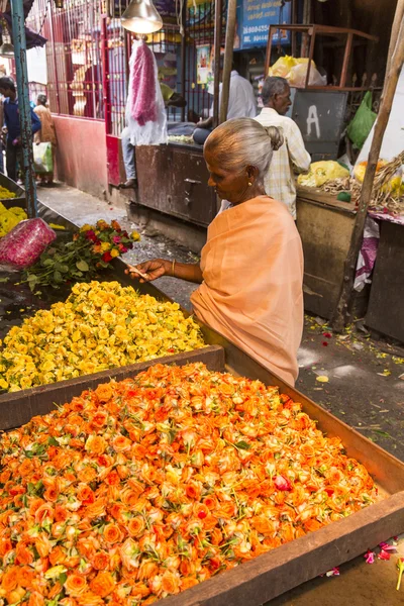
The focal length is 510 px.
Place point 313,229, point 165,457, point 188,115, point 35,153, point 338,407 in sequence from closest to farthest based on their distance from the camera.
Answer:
point 165,457, point 338,407, point 313,229, point 188,115, point 35,153

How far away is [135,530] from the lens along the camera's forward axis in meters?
1.28

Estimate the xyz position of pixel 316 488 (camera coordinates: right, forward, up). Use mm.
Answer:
(337, 1510, -545)

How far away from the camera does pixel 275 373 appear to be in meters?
2.20

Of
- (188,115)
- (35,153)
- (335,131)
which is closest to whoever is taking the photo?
(335,131)

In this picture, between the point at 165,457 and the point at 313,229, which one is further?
the point at 313,229

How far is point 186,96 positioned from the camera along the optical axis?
10406 millimetres

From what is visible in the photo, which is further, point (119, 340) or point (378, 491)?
point (119, 340)

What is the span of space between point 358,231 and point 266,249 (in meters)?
2.62

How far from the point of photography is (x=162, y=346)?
2.37 metres

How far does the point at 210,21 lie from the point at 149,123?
264 centimetres

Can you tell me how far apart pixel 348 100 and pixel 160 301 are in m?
5.62

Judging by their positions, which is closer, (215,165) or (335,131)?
(215,165)

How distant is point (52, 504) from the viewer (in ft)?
4.47

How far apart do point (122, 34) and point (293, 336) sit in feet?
28.6

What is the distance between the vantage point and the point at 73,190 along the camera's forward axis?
1232cm

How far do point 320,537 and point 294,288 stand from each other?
1.19 m

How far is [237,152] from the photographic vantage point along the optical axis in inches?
83.5

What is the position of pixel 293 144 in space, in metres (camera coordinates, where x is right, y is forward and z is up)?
(0.84, 4.71, 1.45)

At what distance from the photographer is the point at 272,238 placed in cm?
225

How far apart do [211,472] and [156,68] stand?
7651 mm

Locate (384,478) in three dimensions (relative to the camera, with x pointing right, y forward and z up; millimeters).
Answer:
(580, 1634, -558)

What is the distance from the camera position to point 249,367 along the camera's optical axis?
223cm
